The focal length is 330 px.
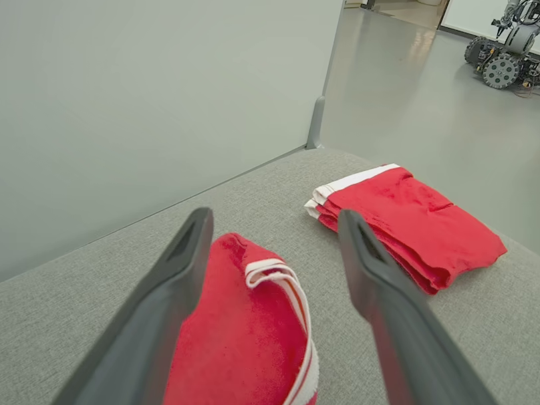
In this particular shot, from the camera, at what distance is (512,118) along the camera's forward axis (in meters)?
1.827

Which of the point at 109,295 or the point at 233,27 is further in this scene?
the point at 233,27

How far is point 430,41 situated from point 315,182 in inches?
126.48

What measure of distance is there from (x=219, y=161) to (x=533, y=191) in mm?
1288

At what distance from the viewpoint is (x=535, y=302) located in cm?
33.5

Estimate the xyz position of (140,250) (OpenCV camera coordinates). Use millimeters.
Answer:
(-126, 46, 313)

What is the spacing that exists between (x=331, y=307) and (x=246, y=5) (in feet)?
1.989

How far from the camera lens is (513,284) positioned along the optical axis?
34.9 cm

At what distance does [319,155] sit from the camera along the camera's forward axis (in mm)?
506

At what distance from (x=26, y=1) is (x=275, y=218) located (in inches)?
16.59

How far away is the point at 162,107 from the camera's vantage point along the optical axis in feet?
2.042

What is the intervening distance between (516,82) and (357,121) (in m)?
1.467

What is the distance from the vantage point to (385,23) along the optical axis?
3.230m

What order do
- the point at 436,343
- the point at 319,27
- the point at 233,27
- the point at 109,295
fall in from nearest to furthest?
1. the point at 436,343
2. the point at 109,295
3. the point at 233,27
4. the point at 319,27

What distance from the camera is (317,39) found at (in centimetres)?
85.2

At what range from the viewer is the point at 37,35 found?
422 millimetres

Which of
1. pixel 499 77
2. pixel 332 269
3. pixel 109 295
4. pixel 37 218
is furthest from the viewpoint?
pixel 499 77

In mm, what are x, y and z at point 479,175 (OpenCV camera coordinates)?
(871, -113, 1347)

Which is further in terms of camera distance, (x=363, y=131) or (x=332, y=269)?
(x=363, y=131)

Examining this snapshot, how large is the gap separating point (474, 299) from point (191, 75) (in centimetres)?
58.6

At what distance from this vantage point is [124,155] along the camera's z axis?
0.620 metres

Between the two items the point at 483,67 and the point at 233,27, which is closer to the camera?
the point at 233,27

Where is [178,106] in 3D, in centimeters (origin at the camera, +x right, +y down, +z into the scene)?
(-18.3, -19.3, 64.8)
